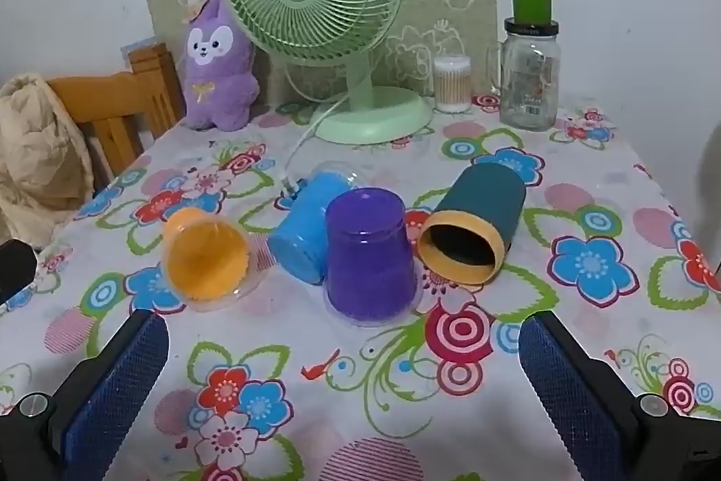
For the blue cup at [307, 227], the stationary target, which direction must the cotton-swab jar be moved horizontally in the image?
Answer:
Left.
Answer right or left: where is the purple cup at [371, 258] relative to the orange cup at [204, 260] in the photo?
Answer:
Right.
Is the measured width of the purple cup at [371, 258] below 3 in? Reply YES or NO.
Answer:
YES.
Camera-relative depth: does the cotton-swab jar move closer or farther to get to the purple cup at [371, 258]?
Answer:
Closer.
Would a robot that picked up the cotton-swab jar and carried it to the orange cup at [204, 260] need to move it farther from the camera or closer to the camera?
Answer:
Closer.
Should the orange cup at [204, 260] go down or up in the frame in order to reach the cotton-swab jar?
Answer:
Up.
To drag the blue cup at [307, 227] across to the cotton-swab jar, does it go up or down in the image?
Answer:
Up.
